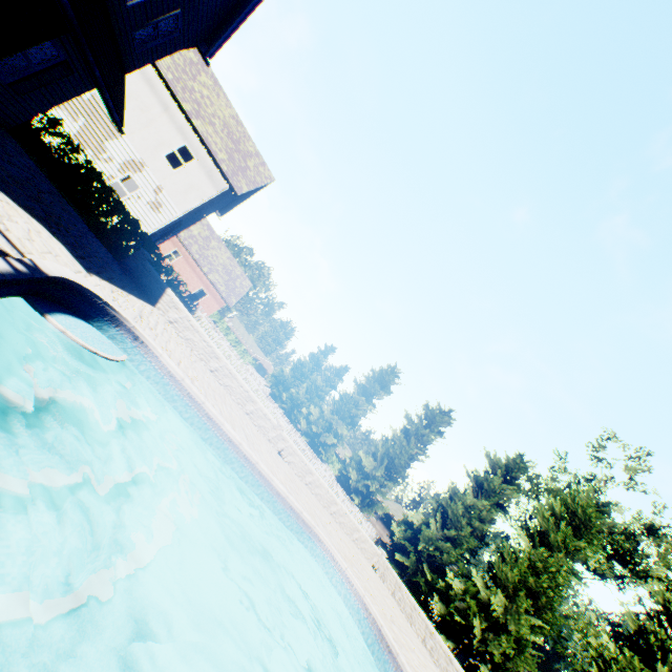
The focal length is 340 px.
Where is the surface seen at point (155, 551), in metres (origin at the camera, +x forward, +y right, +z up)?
(7.51, -4.03, -4.82)

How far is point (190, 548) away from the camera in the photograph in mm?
8852

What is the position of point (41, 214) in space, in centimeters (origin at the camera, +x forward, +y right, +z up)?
(730, -640, 264)

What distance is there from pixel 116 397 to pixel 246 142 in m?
22.5

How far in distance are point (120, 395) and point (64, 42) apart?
904 centimetres

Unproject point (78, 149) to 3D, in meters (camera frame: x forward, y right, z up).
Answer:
(13.41, -10.29, 7.44)

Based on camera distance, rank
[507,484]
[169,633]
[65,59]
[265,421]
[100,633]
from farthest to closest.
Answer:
[507,484]
[265,421]
[65,59]
[169,633]
[100,633]

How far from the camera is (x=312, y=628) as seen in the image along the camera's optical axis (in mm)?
10648

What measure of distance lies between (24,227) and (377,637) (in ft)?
43.6

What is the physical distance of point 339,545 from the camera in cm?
1338

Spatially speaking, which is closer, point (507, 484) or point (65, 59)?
point (65, 59)

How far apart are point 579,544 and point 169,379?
21118 millimetres

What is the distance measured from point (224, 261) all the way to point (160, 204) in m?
24.1

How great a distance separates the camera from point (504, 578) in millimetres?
16859

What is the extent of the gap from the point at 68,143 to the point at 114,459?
13323mm

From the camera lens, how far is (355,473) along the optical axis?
1009 inches

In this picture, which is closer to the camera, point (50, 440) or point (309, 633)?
point (50, 440)

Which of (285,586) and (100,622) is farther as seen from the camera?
(285,586)

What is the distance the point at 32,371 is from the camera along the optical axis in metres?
5.58

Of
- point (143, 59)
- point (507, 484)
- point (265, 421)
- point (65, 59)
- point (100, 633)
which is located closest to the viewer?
point (100, 633)

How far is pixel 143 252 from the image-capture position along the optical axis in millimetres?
12047

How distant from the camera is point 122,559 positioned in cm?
611

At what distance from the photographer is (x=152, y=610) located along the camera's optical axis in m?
6.28
